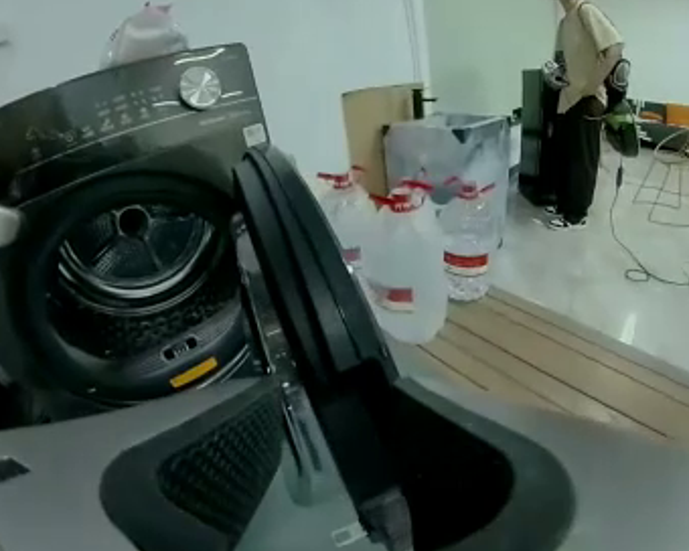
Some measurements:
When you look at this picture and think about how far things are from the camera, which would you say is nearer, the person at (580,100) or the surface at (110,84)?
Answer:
surface at (110,84)
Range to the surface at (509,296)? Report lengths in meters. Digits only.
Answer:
1.26
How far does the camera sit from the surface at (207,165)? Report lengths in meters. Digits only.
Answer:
0.43
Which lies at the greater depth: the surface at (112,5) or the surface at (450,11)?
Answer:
surface at (450,11)
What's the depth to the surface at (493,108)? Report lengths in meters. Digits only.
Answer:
2.40
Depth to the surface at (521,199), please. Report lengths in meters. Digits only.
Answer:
2.28
